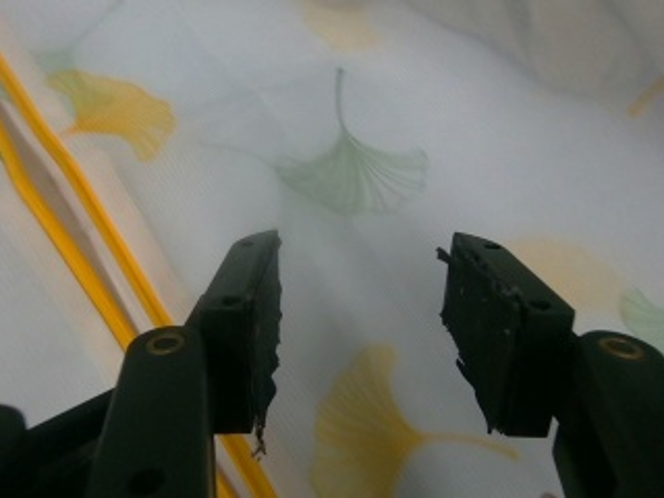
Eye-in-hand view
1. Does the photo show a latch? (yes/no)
No.
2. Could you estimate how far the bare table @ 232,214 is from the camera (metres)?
No bare table in view.
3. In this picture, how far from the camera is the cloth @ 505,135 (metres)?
Around 0.179 m.
